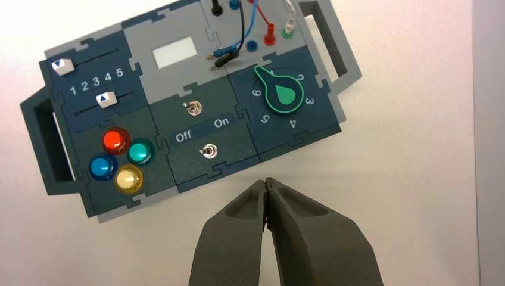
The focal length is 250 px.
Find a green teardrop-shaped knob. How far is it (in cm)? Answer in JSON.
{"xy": [283, 86], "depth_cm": 27.0}
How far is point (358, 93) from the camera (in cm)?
37.3
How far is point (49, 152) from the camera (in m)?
0.294
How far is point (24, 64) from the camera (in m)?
0.389
